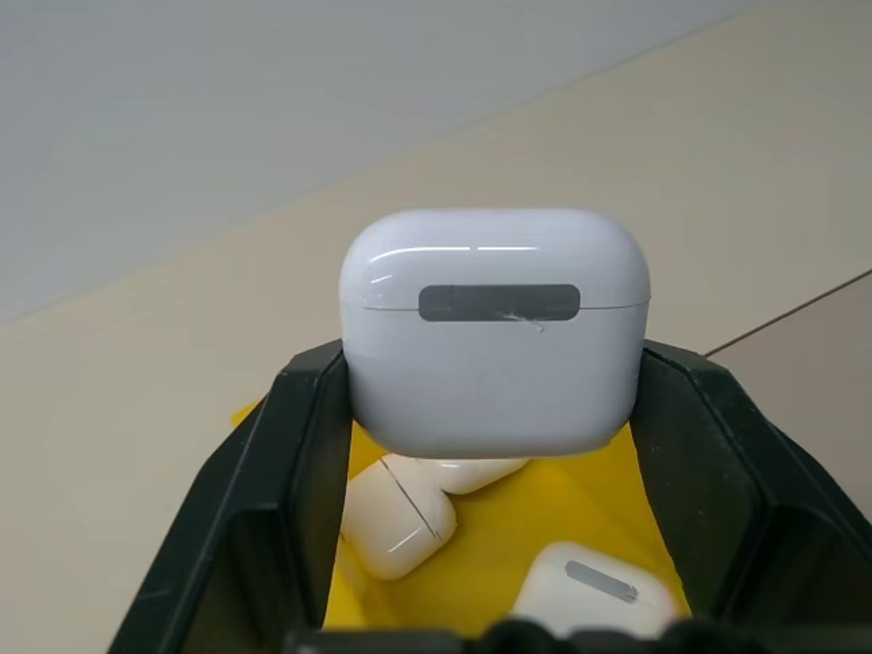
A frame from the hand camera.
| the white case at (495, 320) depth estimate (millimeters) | 83 |
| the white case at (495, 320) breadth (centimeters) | 4.8 |
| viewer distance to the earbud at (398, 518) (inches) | 8.6 |
